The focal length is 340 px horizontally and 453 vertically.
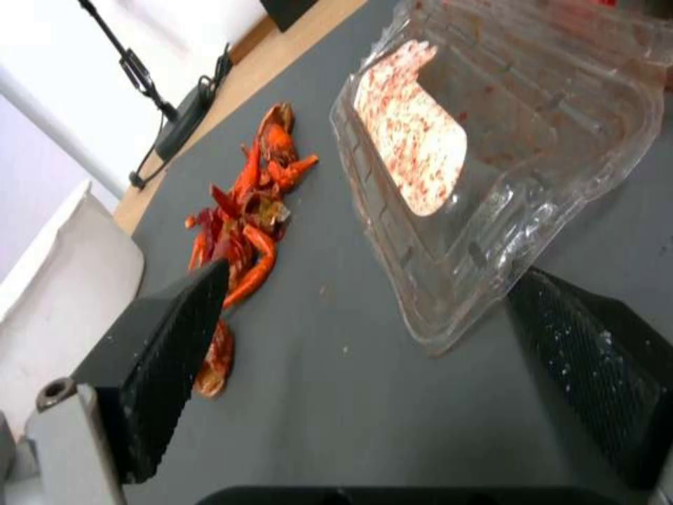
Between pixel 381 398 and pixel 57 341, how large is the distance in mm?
339

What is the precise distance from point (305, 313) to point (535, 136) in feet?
0.428

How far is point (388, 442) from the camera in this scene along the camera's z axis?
0.428 feet

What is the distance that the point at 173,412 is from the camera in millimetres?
83

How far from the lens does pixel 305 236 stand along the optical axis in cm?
23.1

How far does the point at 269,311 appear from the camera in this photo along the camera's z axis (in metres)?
0.217

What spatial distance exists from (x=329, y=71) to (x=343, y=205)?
17.2 cm

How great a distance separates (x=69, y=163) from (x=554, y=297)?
1.322 m

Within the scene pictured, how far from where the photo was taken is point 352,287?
0.593 feet

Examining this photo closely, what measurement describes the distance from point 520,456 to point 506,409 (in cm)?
1.1

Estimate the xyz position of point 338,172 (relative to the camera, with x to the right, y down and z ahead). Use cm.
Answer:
(0.1, -4.3, 24.3)

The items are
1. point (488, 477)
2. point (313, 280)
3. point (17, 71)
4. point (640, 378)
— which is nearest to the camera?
point (640, 378)

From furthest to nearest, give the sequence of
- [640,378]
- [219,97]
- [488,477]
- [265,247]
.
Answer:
[219,97] > [265,247] > [488,477] > [640,378]

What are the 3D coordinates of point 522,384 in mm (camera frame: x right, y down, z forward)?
(61, 33, 112)

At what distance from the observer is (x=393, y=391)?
13.9cm

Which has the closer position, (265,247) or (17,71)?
(265,247)

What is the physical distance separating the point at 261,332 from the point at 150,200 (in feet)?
1.588

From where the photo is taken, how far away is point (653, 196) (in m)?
0.113

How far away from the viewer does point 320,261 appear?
0.683ft

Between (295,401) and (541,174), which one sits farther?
(295,401)

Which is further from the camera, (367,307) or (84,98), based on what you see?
(84,98)

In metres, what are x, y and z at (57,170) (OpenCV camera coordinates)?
(-0.849, -0.187, 1.020)

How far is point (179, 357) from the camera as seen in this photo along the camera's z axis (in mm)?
85
